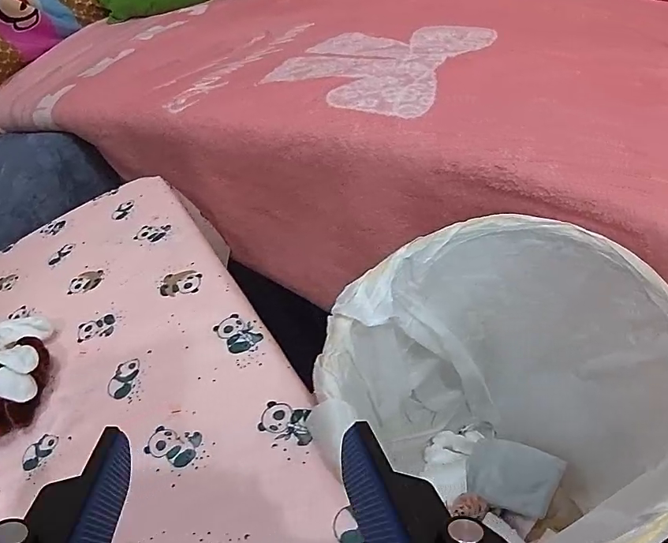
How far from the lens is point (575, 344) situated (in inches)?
14.13

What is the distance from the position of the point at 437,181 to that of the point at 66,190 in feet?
2.044

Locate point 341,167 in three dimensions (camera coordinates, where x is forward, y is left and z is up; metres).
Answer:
(0.434, -0.008, 0.093)

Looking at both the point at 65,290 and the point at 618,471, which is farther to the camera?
the point at 65,290

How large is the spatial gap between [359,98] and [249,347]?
265mm

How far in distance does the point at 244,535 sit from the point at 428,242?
0.706 feet

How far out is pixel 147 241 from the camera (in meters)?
0.412

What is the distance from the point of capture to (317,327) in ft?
1.978

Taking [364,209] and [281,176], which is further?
[281,176]

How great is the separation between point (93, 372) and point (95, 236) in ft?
0.591

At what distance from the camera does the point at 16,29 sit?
853mm

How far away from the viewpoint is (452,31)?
1.837ft

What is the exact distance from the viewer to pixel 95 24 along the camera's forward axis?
3.395 ft

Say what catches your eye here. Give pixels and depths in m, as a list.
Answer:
- thin white plastic bag [533, 359]: 0.393 m

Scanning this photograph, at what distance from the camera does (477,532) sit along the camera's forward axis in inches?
3.04

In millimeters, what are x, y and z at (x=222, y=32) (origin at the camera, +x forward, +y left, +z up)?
(735, 168, 403)

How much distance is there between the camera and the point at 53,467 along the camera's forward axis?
0.830ft

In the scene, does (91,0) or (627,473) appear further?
(91,0)
